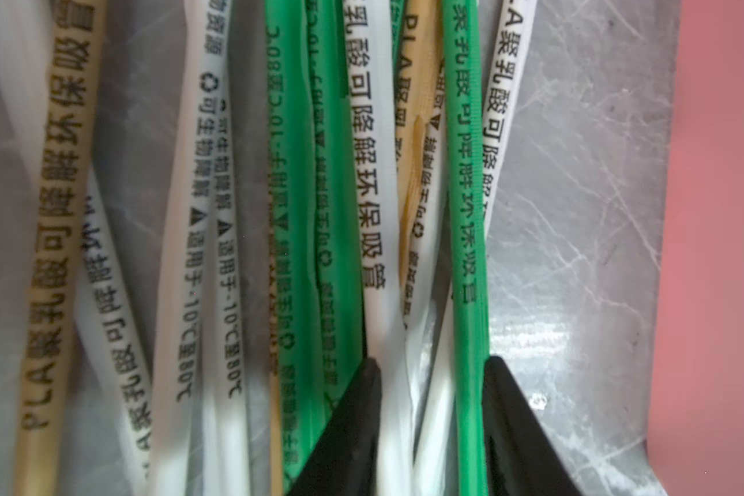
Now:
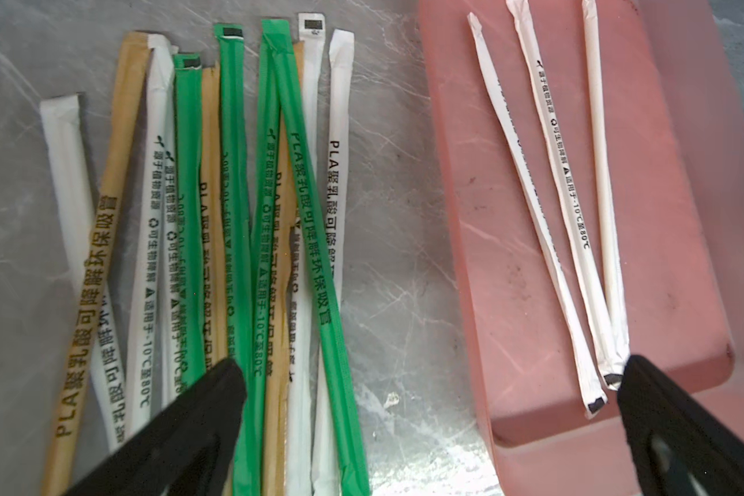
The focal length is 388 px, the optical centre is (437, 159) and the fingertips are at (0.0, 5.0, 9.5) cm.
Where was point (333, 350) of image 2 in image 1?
[474, 336]
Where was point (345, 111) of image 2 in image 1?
out of view
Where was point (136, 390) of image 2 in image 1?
[169, 373]
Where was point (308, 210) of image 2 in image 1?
[465, 102]
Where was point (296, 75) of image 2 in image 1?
out of view
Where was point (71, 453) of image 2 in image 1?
[55, 450]
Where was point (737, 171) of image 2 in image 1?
out of view
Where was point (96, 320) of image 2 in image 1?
[75, 243]
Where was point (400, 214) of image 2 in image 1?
[595, 129]
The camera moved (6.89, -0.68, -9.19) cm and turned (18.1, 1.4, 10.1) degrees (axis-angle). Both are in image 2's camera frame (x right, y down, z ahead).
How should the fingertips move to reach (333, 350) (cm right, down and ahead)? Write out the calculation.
Match in image 1: (474, 336)
Lens distortion: small
Without the rotation = (474, 336) rotated by (-18.1, -1.4, -10.1) degrees = (522, 502)
Parallax in x = 522 - 333 = 189 px
Pixels from centre = 522 - 437 = 85 px
Depth = (focal length × move right - pixels from centre × move ahead) / parallax = (388 × 6.89 - 85 × (-9.19)) / 189 = (2673.32 - (-781.15)) / 189 = 3454.47 / 189 = 18.3 cm
Right of the camera ≈ -4.9 cm
Down from the camera ≈ 8.4 cm
From the fingertips = (right, down, depth) - fingertips = (-4.9, 8.4, 18.3) - (0.0, 5.0, 9.5) = (-4.9, 3.4, 8.8) cm
Between the fingers? no
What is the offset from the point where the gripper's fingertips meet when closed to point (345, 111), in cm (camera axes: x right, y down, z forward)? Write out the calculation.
Match in image 1: out of view, so can't triangulate
Depth ≈ 22.0 cm
Right of the camera ≈ -5.2 cm
Down from the camera ≈ -2.5 cm
From the fingertips = (right, down, depth) - fingertips = (-5.2, -2.5, 22.0) - (0.0, 5.0, 9.5) = (-5.2, -7.5, 12.5) cm
Between the fingers? no
